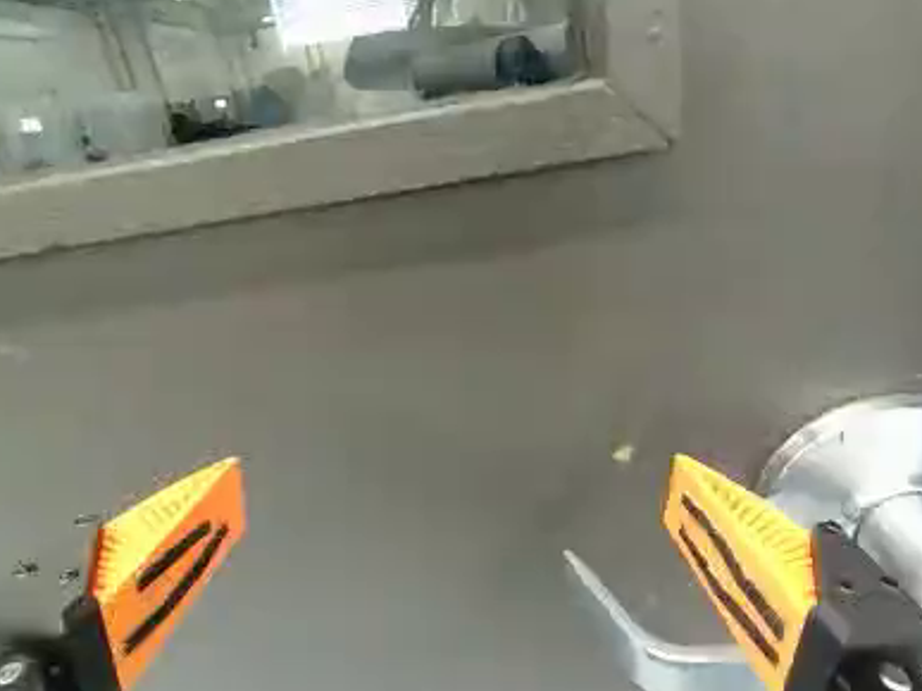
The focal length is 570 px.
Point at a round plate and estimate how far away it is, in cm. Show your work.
Pixel: (868, 451)
Edges: (879, 504), (882, 397)
Size in the image = sqrt((882 - 879)**2 + (504 - 397)**2) = 107 px
Physical size ~ 3.8 cm
Depth = focal length * physical size / size in the image = 570 * 3.8 / 107 = 20.2 cm
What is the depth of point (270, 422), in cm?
21.3
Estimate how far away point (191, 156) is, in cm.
17.2
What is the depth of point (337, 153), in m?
0.168
